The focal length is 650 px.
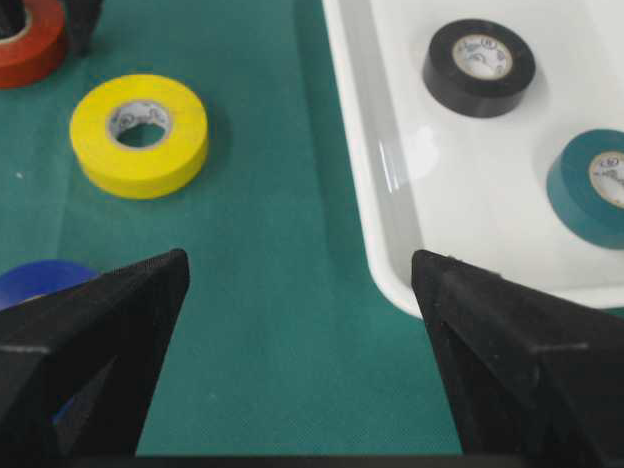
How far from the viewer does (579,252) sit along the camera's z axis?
0.362 metres

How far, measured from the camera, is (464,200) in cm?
37.3

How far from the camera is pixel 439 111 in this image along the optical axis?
0.404 metres

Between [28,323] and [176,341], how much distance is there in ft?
0.729

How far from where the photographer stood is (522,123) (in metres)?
0.405

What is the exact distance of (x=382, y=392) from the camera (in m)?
0.313

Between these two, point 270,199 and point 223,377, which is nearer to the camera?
point 223,377

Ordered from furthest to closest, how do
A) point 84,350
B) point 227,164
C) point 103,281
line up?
point 227,164 → point 103,281 → point 84,350

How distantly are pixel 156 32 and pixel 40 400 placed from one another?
368 mm

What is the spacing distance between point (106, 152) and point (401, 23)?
0.216m

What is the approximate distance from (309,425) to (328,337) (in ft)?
0.147

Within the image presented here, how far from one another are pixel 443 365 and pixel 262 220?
0.759ft

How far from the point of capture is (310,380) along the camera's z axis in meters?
0.313

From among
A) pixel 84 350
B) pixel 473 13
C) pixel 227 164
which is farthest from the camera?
pixel 473 13

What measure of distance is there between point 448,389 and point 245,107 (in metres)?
0.292

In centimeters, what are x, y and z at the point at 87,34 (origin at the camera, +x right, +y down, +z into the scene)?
(-13.5, -12.0, 39.2)

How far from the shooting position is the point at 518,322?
0.099m

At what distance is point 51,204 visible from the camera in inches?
13.74

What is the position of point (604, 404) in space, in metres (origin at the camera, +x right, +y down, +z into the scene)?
(0.035, 0.021, 0.078)

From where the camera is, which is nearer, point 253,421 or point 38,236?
point 253,421

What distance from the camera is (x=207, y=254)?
1.123 ft

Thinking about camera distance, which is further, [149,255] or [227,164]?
[227,164]

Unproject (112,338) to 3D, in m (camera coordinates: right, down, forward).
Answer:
(-0.034, 0.018, 0.110)
